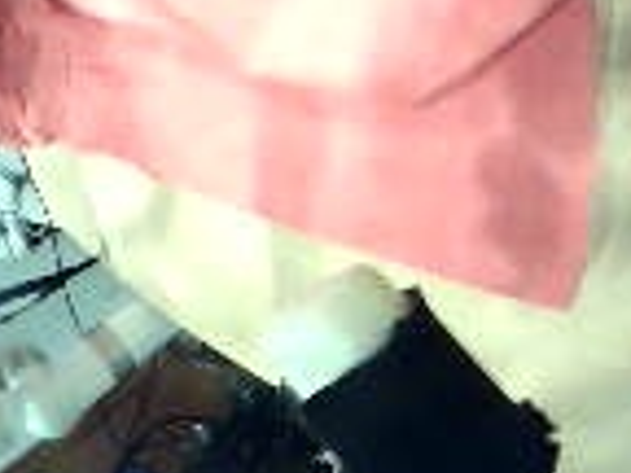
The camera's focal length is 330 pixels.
Depth of pixel <173, 273> from the viewer?
1: 37.5 inches
2: 24.4 inches
3: 57.6 inches
4: 15.9 inches
4: 15.9 inches
Depth of pixel <199, 256> from the viewer?
1: 13.6 inches
2: 22.0 inches
1: 13.6 inches
Depth of pixel <15, 229> from the viewer?
1: 34.7 inches
2: 50.4 inches
2: 50.4 inches
Depth of pixel <194, 98> from the viewer?
1: 15.8 inches
2: 8.5 inches
2: 8.5 inches
Depth of pixel <230, 181> from the viewer?
1: 19.1 inches
2: 9.6 inches
2: 9.6 inches
Depth of pixel <85, 383> from the viewer?
1: 16.5 inches
2: 26.5 inches
1: 16.5 inches
Estimate how far from the lens pixel <418, 45> is.
1: 7.4 inches
2: 4.5 inches
2: 4.5 inches
